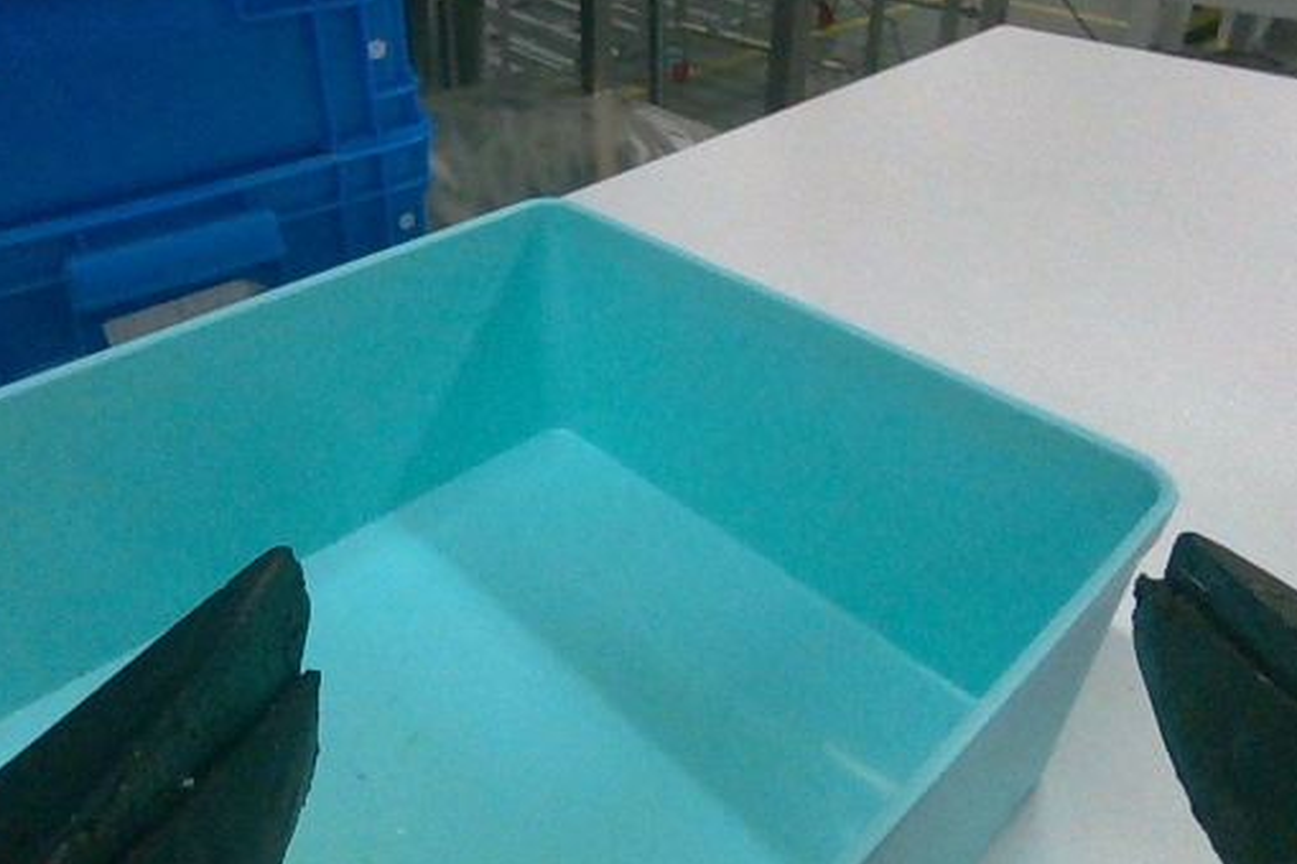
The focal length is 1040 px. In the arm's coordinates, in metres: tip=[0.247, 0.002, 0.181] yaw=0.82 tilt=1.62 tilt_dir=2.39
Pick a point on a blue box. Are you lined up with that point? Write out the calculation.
Blue box: pixel (651, 561)
Going straight down, the gripper lands: below the image
Gap right in the image ≈ -0.013 m
Gap up in the image ≈ 0.200 m
Image right, in the arm's axes = (cos(yaw), sin(yaw)) = (cos(0.82), sin(0.82)) = (0.682, 0.731)
Image up, in the arm's axes = (-sin(yaw), cos(yaw)) = (-0.731, 0.682)
Move = gap right × image right + gap up × image up = -0.013 × (0.682, 0.731) + 0.200 × (-0.731, 0.682) = (-0.155, 0.127) m
Goal = tip + move = (0.247, 0.002) + (-0.155, 0.127) = (0.092, 0.129) m
Length of the move = √((-0.155)² + 0.127²) = 0.200 m
Lined up (within 0.02 m)? 0.200 ≥ 0.02, so no
